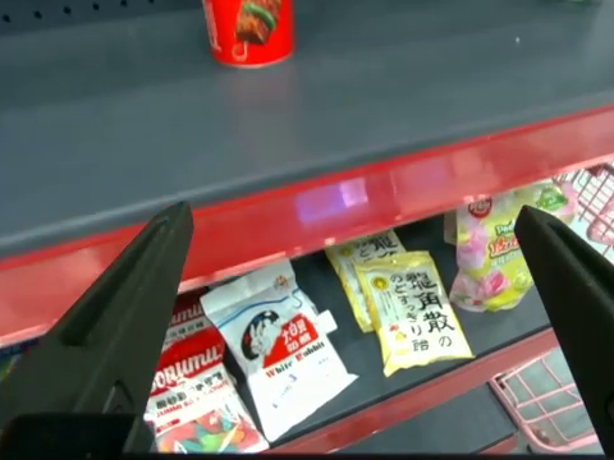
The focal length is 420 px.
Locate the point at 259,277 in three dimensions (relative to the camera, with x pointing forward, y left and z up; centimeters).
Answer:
(63.0, 7.0, -7.2)

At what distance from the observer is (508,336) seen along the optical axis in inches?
24.33

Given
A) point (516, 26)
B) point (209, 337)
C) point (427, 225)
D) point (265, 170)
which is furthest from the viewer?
point (427, 225)

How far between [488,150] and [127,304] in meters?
0.237

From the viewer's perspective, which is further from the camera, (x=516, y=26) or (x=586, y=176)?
(x=586, y=176)

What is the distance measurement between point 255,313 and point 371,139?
402 millimetres

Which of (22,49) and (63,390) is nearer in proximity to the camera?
(63,390)

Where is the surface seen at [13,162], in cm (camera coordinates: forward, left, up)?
(25.6, 17.3, 4.0)

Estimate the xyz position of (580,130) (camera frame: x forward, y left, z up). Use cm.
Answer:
(27.7, -18.6, 6.7)

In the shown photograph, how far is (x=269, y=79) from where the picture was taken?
0.319 metres

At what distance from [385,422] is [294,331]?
17.8cm

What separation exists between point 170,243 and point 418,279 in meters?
0.595

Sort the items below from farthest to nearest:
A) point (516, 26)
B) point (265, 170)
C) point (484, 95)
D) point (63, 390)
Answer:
point (516, 26)
point (484, 95)
point (265, 170)
point (63, 390)

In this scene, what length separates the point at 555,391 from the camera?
3.282ft

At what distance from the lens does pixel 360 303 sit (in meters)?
0.645

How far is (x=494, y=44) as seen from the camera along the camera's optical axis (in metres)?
0.349

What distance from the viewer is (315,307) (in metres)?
0.658

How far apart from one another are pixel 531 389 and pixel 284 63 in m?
1.027

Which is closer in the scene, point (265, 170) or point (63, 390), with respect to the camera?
point (63, 390)

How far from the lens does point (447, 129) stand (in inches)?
10.09

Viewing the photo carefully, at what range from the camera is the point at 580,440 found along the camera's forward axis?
0.870 metres

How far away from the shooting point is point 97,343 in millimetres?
81

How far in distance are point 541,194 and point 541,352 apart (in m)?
0.256
